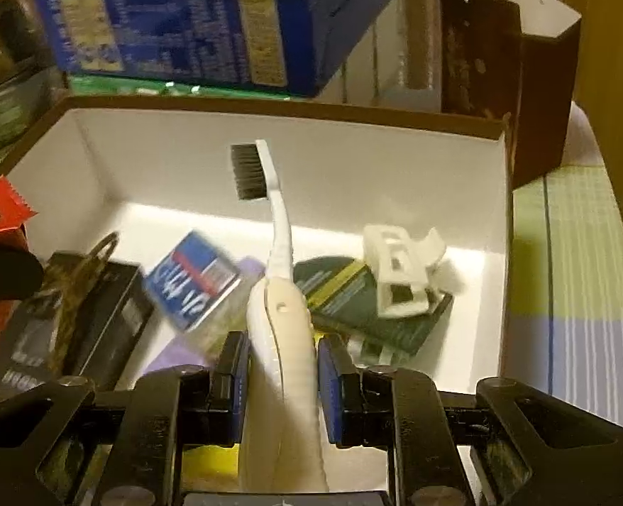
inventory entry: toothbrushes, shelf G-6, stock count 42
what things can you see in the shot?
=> toothbrush, gripper jaws, open box, small packages, white plastic piece, big blue box, striped cloth
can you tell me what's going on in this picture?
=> a black gripper is holding a white toothbrush upright over an open white box with a few small packages and a white plastic piece in it.
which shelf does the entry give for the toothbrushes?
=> shelf G-6
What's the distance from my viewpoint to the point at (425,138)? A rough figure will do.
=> Roughly 33 cm.
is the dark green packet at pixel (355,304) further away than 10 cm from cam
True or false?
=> True.
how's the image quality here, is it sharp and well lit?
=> it's a bit soft and grainy, with warm, fairly dim indoor light.
